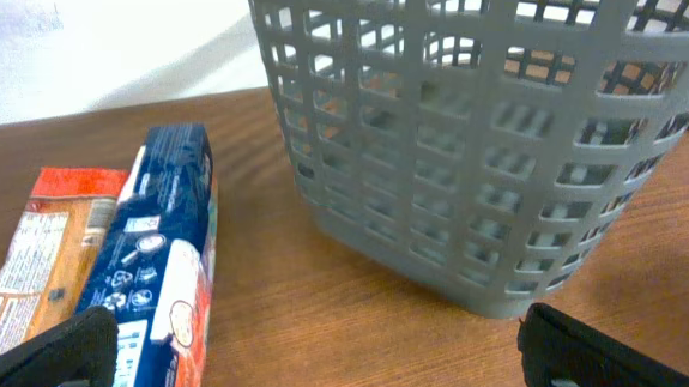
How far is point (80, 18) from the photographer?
0.480 m

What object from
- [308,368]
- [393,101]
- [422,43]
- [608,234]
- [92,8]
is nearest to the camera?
[422,43]

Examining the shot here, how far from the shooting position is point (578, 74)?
13.8 cm

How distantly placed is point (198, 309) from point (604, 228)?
238mm

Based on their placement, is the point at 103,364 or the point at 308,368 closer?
the point at 103,364

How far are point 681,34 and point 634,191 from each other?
3.34 inches

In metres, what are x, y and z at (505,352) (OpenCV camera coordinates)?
(0.037, 0.037, 0.092)

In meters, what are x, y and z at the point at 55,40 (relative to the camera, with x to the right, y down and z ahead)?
(-0.373, -0.198, 0.484)

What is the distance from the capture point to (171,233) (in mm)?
250

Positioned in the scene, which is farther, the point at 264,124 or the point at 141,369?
the point at 264,124

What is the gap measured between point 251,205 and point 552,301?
26.9 cm

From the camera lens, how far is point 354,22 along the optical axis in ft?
0.588

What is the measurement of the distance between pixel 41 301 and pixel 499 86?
0.304 metres

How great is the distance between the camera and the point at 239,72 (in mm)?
581

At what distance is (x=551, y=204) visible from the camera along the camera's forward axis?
18.5 cm

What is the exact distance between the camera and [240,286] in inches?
11.90

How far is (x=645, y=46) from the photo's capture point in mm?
126

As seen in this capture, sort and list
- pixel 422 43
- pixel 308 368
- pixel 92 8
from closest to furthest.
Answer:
pixel 422 43 < pixel 308 368 < pixel 92 8

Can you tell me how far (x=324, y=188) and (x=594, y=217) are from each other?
0.548 feet

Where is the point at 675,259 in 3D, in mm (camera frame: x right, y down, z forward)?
(269, 54, 322)

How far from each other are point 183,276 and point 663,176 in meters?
0.468

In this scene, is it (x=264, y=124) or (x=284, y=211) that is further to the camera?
(x=264, y=124)

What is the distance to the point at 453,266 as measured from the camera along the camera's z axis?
9.80 inches
